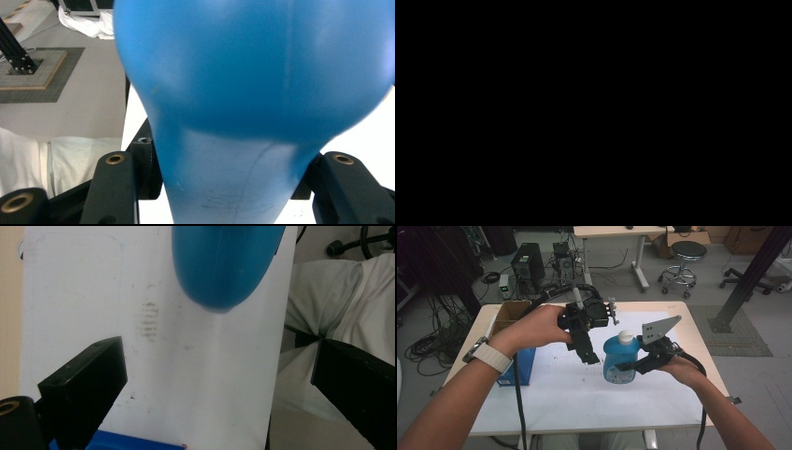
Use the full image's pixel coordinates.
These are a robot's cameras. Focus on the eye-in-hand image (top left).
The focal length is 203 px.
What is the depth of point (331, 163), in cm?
6.9
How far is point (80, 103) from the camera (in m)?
1.24
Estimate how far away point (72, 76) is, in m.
1.40
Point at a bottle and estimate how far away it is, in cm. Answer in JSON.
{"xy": [252, 94], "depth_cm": 4.2}
